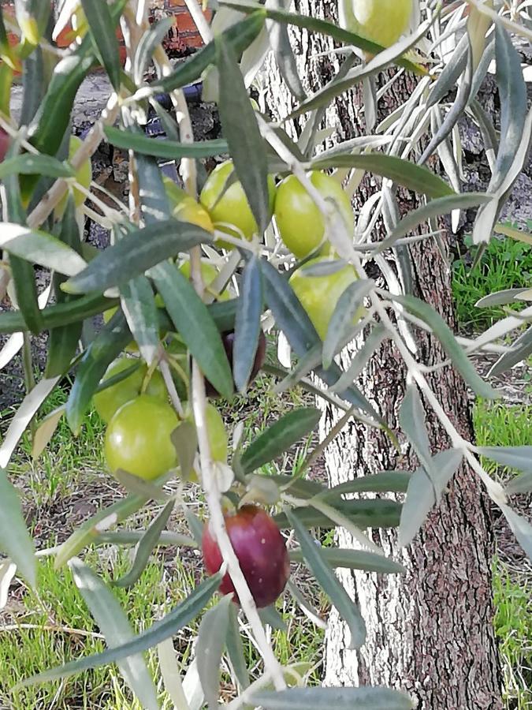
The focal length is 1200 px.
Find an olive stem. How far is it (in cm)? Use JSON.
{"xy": [201, 419], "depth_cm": 27.9}
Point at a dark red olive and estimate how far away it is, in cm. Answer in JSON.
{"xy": [251, 554], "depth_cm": 28.7}
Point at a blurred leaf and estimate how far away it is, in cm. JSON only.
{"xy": [141, 638], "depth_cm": 27.7}
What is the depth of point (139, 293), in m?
0.28
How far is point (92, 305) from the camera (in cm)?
30.2
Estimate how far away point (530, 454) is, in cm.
31.3
